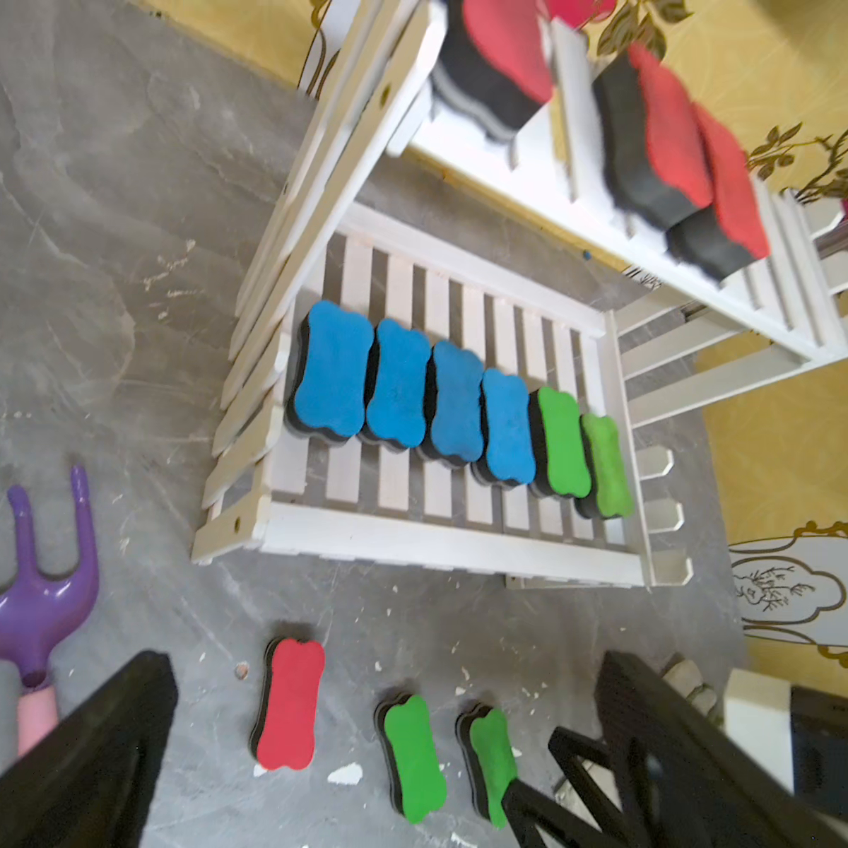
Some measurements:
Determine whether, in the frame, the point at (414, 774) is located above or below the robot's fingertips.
below
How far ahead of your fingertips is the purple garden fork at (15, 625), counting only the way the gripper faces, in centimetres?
around 12.7 cm
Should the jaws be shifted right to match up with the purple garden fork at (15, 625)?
no
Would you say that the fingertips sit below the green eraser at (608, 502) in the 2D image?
yes
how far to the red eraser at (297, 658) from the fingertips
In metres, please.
around 0.260 m
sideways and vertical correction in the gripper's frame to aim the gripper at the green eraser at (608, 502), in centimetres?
15.8 cm right / 11.0 cm down
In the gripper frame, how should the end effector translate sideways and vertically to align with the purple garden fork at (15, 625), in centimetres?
20.7 cm left / 13.6 cm down
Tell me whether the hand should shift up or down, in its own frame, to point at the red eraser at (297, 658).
down
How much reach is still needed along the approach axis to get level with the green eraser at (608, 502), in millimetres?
around 201 mm
